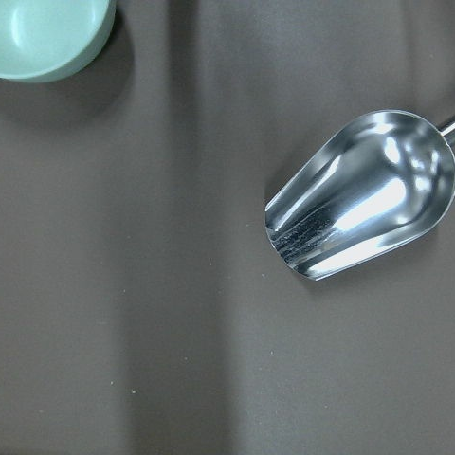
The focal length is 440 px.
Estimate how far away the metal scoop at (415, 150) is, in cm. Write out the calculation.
Real span: about 7.9 cm
Edge pixels: (381, 111), (454, 195)
Span in the image = sqrt((454 - 381)^2 + (195 - 111)^2) = 111 px
Depth = focal length * real span / span in the image = 440 * 7.9 / 111 = 31.3 cm
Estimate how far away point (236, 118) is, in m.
0.35
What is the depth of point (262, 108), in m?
0.35
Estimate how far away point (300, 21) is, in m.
0.35
